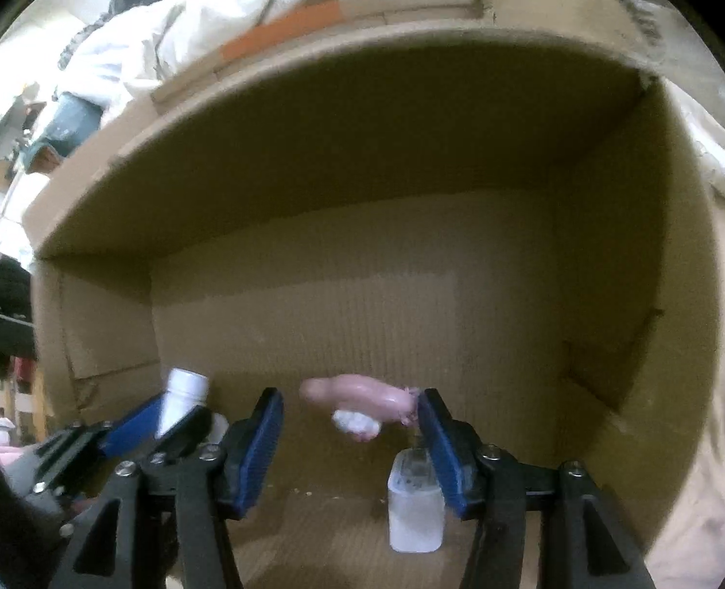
Measure how far pixel x=549, y=138 and pixel x=218, y=165 are from each other.
[a] 2.4 inches
[b] 0.8 inches
[c] 4.2 inches
[d] 1.3 inches
-> [c]
Is distance camera to pixel x=177, y=354 smaller than 4.5 inches?
[a] No
[b] Yes
-> [a]
Camera-to-pixel x=398, y=210 range?
[a] 5.7 inches
[b] 3.9 inches
[c] 12.3 inches
[d] 8.4 inches
-> [a]
Is it the case that pixel x=549, y=138 lies farther from the camera than pixel x=337, y=394?
[a] No
[b] Yes
-> [a]
